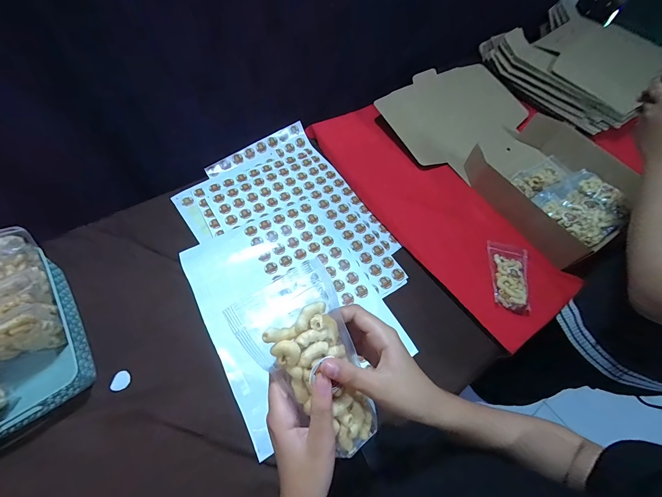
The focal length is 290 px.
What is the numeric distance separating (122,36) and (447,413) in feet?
2.558

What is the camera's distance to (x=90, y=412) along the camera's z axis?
0.589 m

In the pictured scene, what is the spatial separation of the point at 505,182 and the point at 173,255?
0.825 m

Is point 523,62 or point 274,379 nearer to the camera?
point 274,379

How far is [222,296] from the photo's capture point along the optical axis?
0.654 meters

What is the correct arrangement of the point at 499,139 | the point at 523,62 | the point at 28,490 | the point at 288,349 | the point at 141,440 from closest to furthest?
the point at 288,349, the point at 28,490, the point at 141,440, the point at 499,139, the point at 523,62

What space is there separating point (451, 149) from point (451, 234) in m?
0.296

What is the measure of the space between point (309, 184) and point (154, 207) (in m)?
0.415

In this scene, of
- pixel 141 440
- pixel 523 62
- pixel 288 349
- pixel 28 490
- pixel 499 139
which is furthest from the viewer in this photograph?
pixel 523 62

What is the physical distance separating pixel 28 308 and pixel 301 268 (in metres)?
0.496

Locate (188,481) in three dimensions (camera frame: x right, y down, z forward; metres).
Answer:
(-0.316, 0.516, 0.647)

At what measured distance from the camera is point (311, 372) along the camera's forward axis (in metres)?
0.249

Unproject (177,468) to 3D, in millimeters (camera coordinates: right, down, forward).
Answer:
(-341, 488, 648)

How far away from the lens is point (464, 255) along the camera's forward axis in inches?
28.08

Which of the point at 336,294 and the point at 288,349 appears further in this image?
the point at 336,294

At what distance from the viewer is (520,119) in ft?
3.197

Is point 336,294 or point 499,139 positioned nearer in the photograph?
point 336,294

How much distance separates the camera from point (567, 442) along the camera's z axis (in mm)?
310

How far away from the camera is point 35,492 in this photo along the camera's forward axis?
498 millimetres

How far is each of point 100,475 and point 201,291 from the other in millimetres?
389

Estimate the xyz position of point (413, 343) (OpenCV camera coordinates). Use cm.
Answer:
(17.9, 20.7, 63.7)

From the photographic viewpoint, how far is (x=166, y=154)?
0.731 meters

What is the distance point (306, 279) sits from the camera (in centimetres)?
69.2
